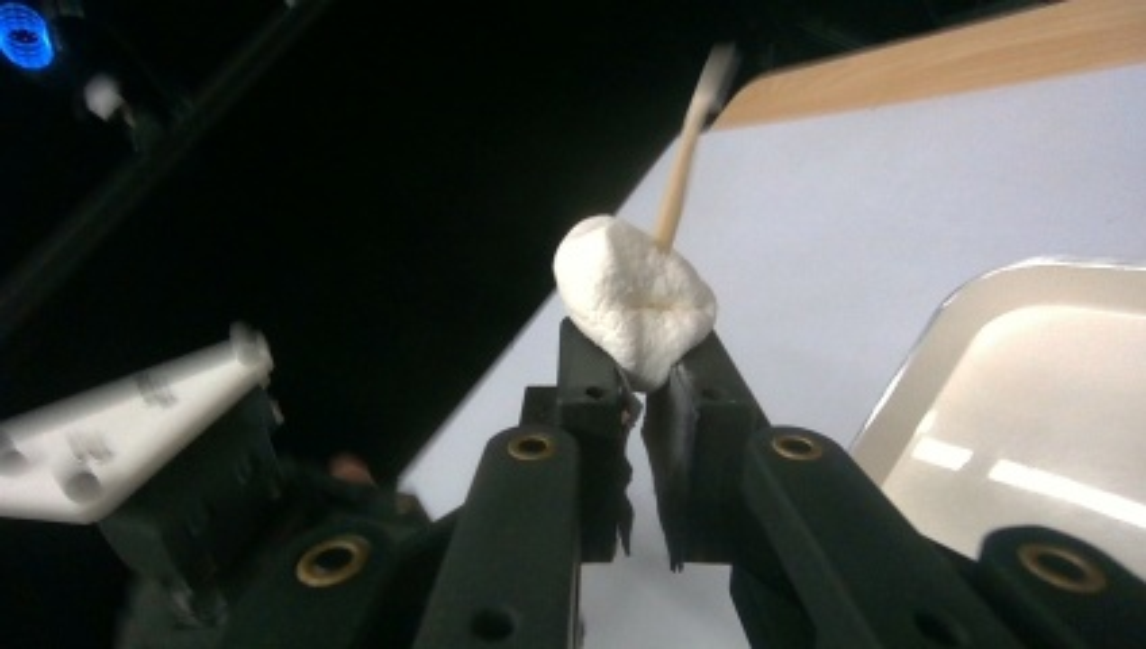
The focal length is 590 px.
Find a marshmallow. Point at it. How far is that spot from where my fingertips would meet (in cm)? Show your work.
Where the fingertips would meet: pixel (618, 358), depth ≈ 11.2 cm
Marshmallow: pixel (639, 298), depth ≈ 9.5 cm
Ahead = object depth - fingertip depth = 9.5 - 11.2 = -1.7 cm
Right of the fingertips ≈ 0.2 cm
Down from the fingertips ≈ -1.1 cm
Straight-line distance = sqrt(ahead^2 + right^2 + down^2) = sqrt((-1.7)^2 + 0.2^2 + (-1.1)^2) = 2.0 cm
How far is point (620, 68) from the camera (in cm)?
109.9
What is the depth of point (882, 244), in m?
0.297
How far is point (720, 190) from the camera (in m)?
0.434
